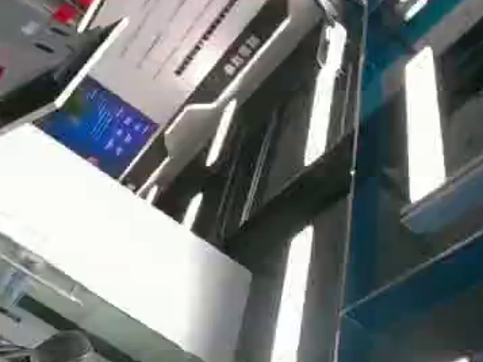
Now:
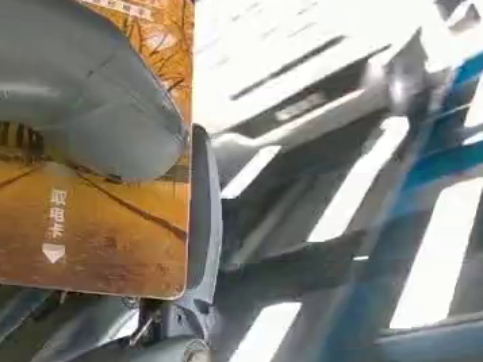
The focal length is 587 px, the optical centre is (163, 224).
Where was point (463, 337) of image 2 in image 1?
[472, 185]
